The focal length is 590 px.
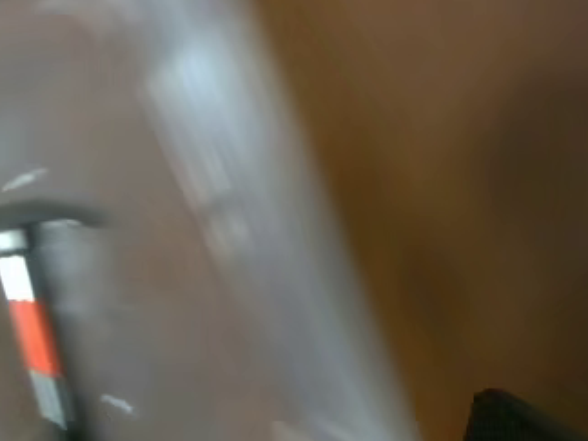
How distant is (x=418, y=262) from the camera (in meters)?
0.32

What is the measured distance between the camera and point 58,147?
266 mm

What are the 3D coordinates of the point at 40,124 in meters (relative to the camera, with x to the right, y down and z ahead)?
(-0.120, -0.046, 0.264)

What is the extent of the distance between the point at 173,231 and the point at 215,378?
0.08 meters

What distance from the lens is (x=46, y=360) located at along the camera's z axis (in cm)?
26.6

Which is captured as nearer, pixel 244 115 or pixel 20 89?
pixel 20 89

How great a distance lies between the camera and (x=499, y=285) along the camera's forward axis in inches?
13.23

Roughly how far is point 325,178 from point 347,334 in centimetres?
8.0

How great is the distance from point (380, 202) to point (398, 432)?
12.0 centimetres

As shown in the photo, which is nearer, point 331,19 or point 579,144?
point 331,19

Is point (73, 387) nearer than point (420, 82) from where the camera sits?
Yes

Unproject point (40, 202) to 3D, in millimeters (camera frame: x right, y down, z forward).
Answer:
(-120, -9, 264)

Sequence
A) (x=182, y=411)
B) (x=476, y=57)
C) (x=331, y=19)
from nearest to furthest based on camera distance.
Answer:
(x=182, y=411), (x=331, y=19), (x=476, y=57)

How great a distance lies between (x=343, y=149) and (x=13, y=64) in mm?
168

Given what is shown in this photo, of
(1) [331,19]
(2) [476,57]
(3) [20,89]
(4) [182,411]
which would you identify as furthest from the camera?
(2) [476,57]

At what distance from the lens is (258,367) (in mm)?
298

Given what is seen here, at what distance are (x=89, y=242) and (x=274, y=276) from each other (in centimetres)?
9.3

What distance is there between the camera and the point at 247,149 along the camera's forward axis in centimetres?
29.3

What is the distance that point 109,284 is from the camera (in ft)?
0.90

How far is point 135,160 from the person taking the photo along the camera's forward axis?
277 mm

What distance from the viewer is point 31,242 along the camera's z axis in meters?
0.26

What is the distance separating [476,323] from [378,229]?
74 millimetres

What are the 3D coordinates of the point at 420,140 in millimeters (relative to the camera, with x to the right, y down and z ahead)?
(63, -41, 321)
